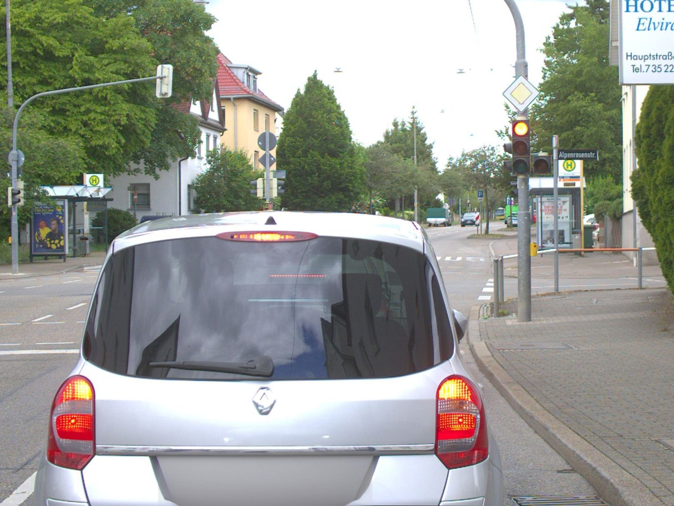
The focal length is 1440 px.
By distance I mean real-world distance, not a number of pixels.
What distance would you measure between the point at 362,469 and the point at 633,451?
15.5 ft

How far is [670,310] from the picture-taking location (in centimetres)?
2203

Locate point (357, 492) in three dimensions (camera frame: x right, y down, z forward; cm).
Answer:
(7, 78, 477)

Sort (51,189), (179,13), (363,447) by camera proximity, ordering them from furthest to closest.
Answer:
(179,13) → (51,189) → (363,447)

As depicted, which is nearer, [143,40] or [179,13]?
[143,40]

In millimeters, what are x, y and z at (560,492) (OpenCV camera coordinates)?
(1301, 1386, 8426)

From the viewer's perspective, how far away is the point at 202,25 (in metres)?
69.8

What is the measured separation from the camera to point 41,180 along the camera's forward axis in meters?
50.9

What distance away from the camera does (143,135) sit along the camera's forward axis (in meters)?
66.9

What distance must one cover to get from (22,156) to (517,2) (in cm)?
3223

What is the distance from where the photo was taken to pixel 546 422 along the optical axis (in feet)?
34.8

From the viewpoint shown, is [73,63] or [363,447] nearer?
[363,447]

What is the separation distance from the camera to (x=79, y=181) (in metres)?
61.9

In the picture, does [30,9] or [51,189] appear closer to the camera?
[51,189]

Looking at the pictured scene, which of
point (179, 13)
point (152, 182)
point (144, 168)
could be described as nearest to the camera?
point (179, 13)

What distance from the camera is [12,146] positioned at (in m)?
50.2

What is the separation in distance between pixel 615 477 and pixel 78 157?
45923 millimetres

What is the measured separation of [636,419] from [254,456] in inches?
255

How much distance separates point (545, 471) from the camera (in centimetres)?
902

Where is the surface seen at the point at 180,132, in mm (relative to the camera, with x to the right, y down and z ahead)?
(-7564, -5780, 69727)

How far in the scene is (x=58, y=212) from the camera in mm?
53263

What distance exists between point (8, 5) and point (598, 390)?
53.6m

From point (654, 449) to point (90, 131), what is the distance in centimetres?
5444
